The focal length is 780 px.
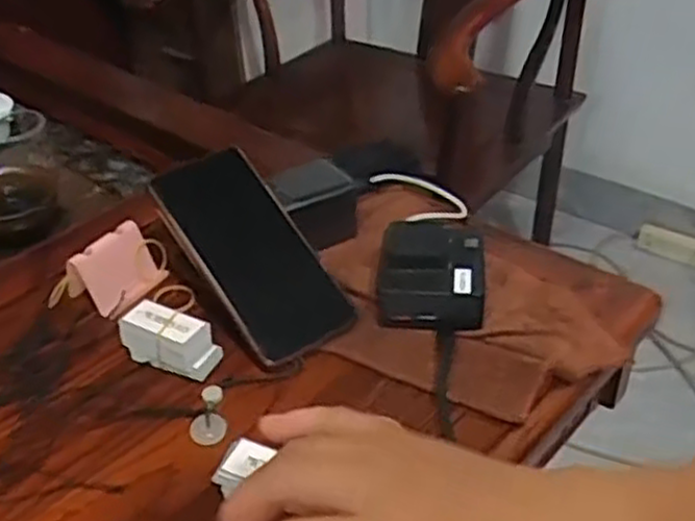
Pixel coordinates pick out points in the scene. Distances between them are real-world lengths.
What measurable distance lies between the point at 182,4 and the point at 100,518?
1.399 m

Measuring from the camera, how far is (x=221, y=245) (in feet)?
1.959

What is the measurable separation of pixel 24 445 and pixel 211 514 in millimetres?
139

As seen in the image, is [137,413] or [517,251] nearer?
[137,413]

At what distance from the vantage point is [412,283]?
534mm

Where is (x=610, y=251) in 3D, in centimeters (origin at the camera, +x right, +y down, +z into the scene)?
(60.2, -2.0, 181.4)

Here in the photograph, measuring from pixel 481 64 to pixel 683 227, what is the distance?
26.02 inches

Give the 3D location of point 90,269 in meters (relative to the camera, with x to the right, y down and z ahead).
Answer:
(-0.190, 0.007, 0.571)

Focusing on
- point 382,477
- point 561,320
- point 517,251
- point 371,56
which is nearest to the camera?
point 382,477

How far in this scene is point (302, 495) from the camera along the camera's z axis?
0.281m

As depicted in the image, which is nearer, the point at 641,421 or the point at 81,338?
the point at 81,338

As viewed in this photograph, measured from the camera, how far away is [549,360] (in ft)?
1.649

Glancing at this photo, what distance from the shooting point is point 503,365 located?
505 mm

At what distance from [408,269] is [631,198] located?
1.438 meters

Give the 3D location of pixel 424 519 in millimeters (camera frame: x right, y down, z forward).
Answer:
(26, 88, 266)

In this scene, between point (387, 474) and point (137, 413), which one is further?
point (137, 413)

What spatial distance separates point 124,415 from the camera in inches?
19.49

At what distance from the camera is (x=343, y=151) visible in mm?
1522

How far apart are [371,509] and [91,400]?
0.297m

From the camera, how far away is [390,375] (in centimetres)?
51.6

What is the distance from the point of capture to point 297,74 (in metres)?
1.731

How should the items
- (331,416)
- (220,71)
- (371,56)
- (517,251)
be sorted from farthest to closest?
(220,71), (371,56), (517,251), (331,416)

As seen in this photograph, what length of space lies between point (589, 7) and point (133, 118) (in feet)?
3.148
